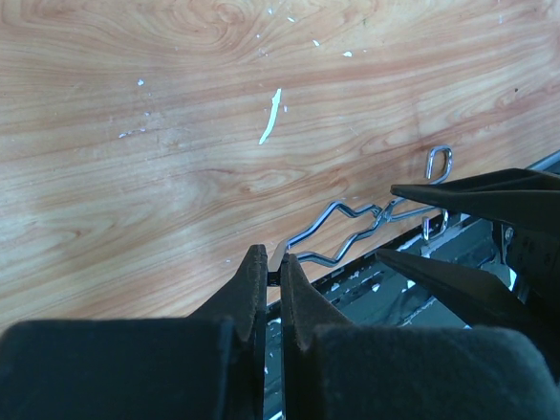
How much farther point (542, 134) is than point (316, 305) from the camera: 31.3cm.
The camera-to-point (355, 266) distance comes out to 27.2cm.
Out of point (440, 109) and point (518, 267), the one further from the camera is point (440, 109).
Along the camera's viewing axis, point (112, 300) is 17.9cm out.
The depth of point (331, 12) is 22.9cm.
